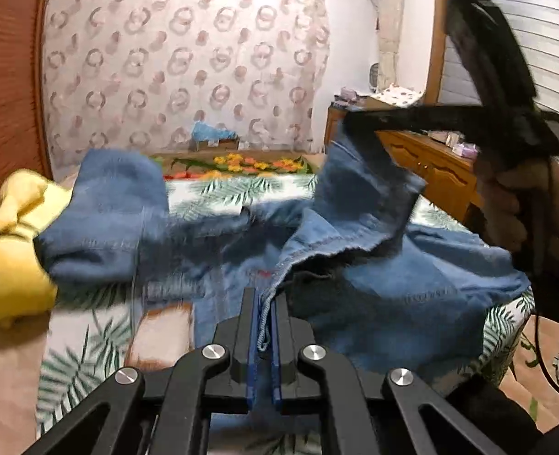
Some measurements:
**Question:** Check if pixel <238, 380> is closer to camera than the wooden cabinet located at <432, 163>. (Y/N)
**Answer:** Y.

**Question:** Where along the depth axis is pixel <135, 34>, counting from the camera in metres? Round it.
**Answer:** Approximately 1.4 metres.

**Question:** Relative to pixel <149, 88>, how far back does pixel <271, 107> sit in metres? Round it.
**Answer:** Approximately 0.4 metres.

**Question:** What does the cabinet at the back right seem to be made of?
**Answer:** Wood

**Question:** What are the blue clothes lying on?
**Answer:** A bed with a patterned sheet

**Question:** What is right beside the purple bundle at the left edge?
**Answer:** The bundle at the left edge is yellow, not purple, and a piece of dark blue cloth is beside it.

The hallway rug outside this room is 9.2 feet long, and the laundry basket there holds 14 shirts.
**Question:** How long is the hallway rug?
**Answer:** 9.2 feet

